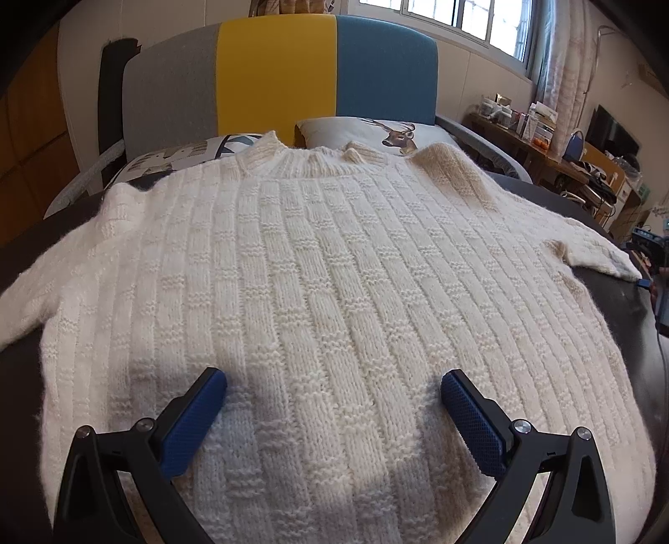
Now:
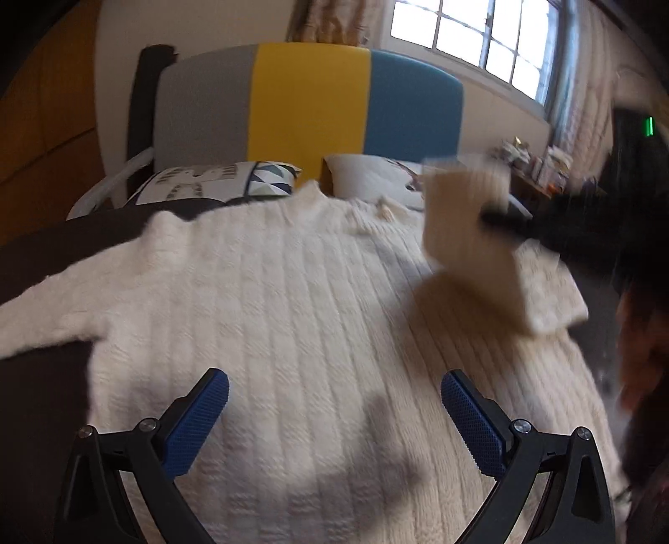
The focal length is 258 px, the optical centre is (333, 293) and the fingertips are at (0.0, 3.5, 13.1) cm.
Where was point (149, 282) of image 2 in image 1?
[102, 252]
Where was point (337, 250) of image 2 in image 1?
[296, 191]
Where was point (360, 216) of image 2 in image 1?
[323, 159]
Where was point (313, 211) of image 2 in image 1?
[273, 161]
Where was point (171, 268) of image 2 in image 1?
[123, 234]
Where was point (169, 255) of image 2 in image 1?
[122, 223]
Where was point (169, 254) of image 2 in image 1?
[122, 222]
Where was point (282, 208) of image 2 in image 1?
[238, 161]
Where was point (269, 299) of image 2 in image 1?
[216, 246]
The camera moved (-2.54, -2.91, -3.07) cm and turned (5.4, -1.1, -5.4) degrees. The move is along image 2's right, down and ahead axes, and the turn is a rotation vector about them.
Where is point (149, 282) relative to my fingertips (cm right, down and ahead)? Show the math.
In image 1: (102, 252)
Lens distortion: too large to triangulate
Estimated depth: about 18.5 cm
Right of the camera: about -16.1 cm
Down from the camera: about -1.0 cm
Offset = (right, down, depth) - fingertips = (-16.1, -1.0, 18.5) - (0.0, 3.5, 13.1) = (-16.1, -4.5, 5.4) cm
Between the fingers? no
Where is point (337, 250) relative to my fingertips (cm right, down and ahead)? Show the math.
In image 1: (296, 191)
Lens distortion: too large to triangulate
Estimated depth: about 25.2 cm
Right of the camera = (x - centre x) * depth / focal length = (337 - 333) * 25.2 / 258 = 0.4 cm
Down from the camera = (y - centre y) * depth / focal length = (250 - 293) * 25.2 / 258 = -4.2 cm
Offset = (right, down, depth) - fingertips = (0.4, -4.2, 25.2) - (0.0, 3.5, 13.1) = (0.4, -7.7, 12.1) cm
Between the fingers? no
